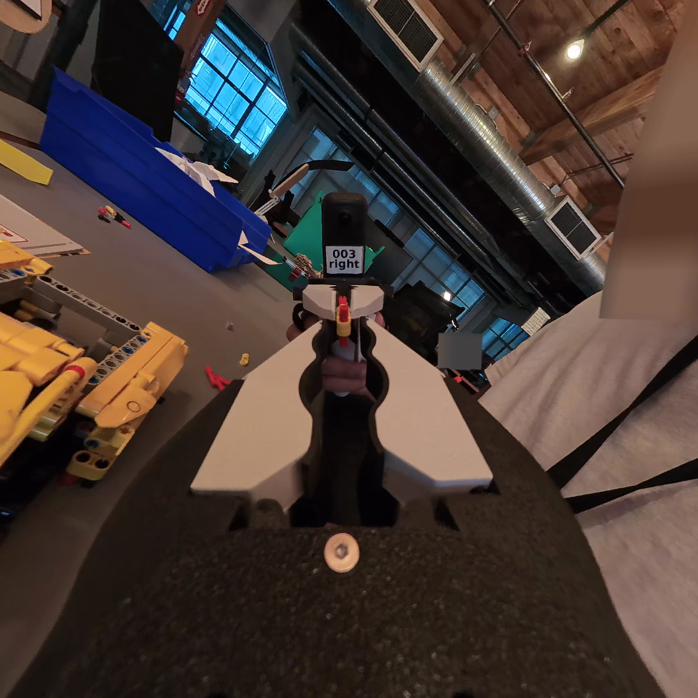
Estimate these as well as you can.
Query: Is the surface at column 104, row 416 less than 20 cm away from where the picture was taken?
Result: Yep
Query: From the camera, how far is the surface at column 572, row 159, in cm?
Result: Approximately 346.2 cm
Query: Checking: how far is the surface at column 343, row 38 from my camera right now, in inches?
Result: Approximately 164.3 in
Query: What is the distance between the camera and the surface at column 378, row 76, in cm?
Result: Approximately 425.7 cm
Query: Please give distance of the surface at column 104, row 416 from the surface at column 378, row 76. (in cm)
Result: Approximately 577.4 cm
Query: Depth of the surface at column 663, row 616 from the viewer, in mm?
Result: Approximately 151 mm
